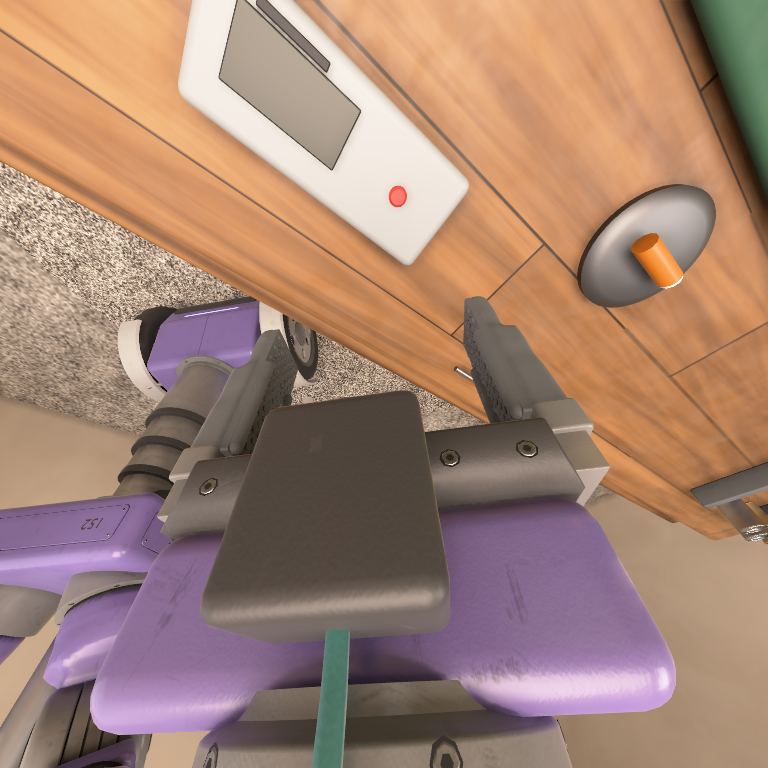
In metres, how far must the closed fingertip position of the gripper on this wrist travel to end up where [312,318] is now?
0.32

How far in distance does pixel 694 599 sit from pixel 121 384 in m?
3.47

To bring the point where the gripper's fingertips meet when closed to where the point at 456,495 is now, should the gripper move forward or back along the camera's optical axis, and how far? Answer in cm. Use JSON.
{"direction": "back", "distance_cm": 9.4}

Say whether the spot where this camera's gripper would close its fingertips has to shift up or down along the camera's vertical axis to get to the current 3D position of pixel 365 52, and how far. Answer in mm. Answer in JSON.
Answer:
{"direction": "up", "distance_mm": 217}

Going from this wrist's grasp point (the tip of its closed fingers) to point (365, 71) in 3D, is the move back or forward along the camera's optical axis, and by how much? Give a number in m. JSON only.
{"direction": "forward", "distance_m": 0.062}

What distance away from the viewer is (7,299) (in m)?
1.09

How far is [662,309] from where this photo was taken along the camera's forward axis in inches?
14.36

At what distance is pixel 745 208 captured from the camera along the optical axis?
11.39 inches

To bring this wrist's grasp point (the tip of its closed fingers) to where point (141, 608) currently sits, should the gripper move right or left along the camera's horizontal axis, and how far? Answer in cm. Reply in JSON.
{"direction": "left", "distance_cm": 4.1}

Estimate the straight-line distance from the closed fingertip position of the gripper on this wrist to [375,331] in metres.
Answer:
0.22

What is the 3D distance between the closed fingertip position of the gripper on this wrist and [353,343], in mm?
332

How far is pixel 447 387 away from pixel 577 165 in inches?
11.25

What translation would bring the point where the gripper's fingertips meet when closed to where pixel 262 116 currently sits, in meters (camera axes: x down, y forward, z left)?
(-0.174, 0.060, 0.086)

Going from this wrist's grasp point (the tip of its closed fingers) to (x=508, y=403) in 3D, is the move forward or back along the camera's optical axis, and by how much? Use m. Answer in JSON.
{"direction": "back", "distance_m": 0.063}

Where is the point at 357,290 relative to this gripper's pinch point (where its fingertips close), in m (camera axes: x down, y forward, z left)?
(-0.083, 0.180, 0.026)

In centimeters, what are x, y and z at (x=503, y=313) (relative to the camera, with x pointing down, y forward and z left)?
(-8.8, 36.2, -15.0)

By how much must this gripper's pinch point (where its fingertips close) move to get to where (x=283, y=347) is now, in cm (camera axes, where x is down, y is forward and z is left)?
(0.7, -0.4, 4.8)

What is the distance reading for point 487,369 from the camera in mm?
118

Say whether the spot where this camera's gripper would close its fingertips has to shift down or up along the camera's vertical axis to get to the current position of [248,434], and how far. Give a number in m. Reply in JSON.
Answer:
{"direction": "down", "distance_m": 0.044}

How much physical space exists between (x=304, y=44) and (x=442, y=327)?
0.883ft
